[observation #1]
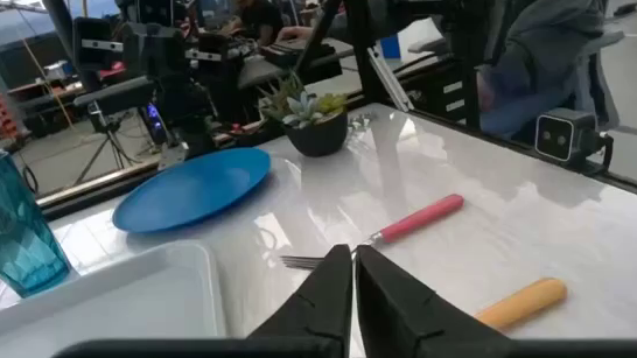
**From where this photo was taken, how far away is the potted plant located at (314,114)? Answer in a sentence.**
The depth is 552 millimeters.

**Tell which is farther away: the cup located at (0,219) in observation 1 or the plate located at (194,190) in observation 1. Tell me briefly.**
the plate

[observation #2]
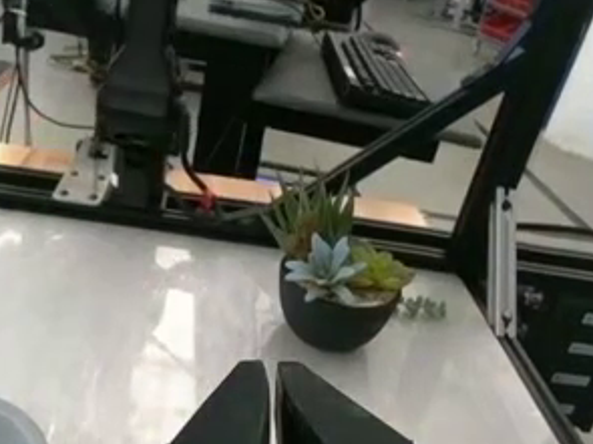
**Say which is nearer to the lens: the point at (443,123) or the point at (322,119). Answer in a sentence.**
The nearer one is the point at (443,123).

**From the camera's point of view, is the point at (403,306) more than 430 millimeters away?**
Yes.

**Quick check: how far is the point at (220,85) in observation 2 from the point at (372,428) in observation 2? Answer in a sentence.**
The distance is about 1088 millimeters.

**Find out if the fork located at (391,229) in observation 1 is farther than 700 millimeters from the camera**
No.

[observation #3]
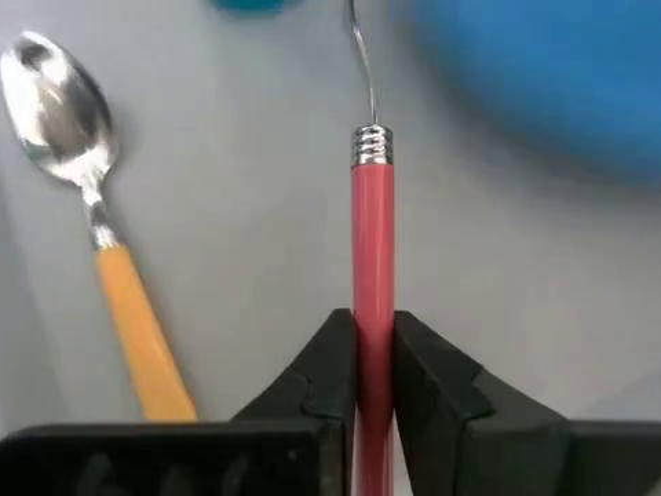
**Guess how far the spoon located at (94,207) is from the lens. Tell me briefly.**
Looks like 185 millimeters.

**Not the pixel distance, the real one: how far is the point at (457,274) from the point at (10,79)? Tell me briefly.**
Close to 204 millimeters.

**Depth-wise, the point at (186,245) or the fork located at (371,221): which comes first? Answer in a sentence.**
It's the fork located at (371,221).

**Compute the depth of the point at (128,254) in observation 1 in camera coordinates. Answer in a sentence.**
That's 419 millimeters.

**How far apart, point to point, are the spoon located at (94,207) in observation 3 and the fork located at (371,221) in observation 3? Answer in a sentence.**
They're about 140 millimeters apart.

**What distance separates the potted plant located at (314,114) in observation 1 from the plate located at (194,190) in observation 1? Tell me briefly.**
Close to 202 millimeters.

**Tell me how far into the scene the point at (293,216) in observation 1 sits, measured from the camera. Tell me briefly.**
Depth: 405 millimeters.

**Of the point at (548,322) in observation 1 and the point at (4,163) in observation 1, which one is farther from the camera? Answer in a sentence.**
The point at (4,163) in observation 1 is more distant.

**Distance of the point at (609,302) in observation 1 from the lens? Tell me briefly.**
Looks like 224 millimeters.

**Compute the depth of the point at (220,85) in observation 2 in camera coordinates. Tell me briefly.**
Estimated at 1126 millimeters.

